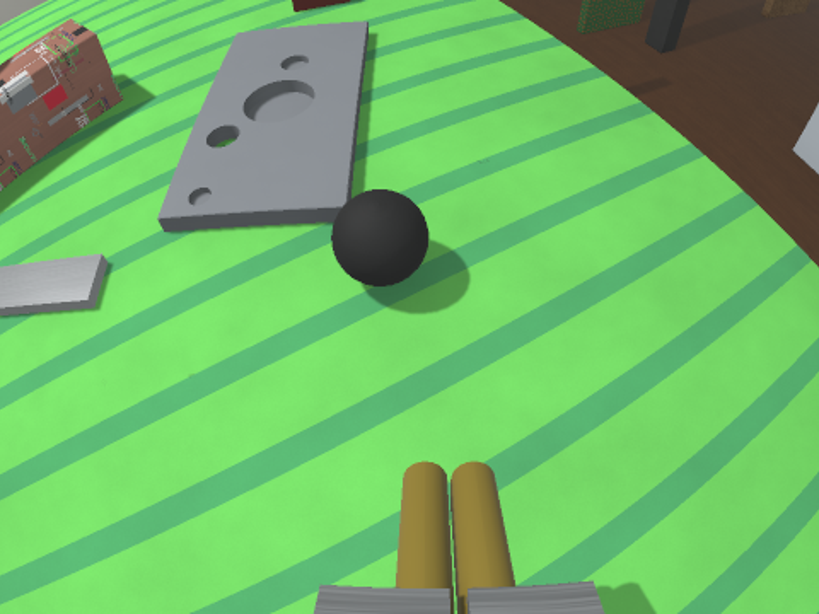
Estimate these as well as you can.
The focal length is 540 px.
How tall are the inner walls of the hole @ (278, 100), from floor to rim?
1.0 cm
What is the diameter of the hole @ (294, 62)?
2.0 cm
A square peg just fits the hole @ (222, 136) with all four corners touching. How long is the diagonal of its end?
2.1 cm
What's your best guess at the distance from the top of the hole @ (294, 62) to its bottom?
0.5 cm
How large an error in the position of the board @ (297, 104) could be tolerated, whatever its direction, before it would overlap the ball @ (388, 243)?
1.5 cm
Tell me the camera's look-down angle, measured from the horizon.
58°
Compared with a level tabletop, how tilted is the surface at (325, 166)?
0°
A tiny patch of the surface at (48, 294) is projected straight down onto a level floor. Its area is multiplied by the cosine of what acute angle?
1°
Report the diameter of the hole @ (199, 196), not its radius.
1.3 cm
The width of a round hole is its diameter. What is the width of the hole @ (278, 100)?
4.6 cm
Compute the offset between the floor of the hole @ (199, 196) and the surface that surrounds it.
0.4 cm
